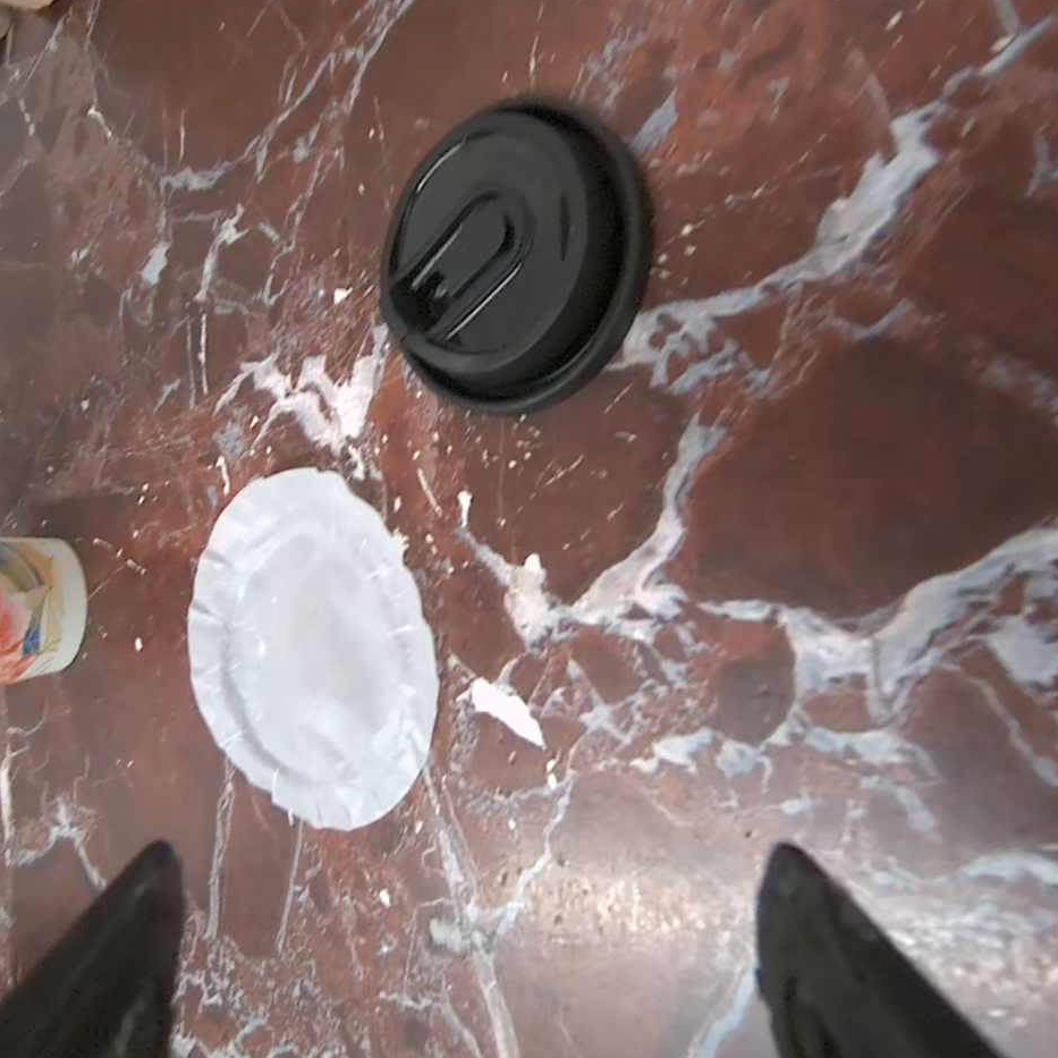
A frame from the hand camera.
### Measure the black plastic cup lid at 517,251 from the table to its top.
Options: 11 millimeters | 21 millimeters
21 millimeters

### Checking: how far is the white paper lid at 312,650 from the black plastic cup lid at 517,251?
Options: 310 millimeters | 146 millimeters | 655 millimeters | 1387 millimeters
146 millimeters

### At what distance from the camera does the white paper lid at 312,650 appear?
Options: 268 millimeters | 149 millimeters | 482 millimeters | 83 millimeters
268 millimeters

